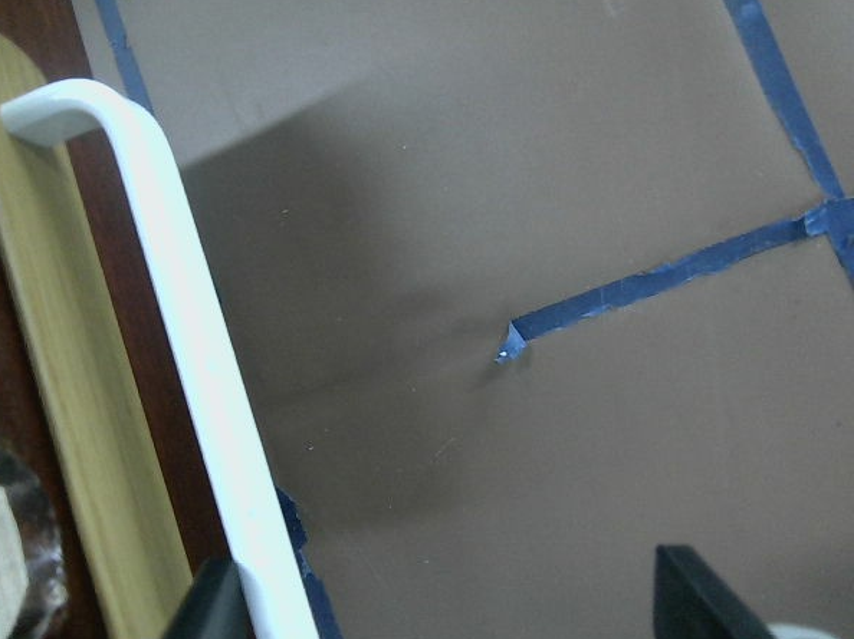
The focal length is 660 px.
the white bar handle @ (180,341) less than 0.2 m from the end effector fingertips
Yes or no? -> Yes.
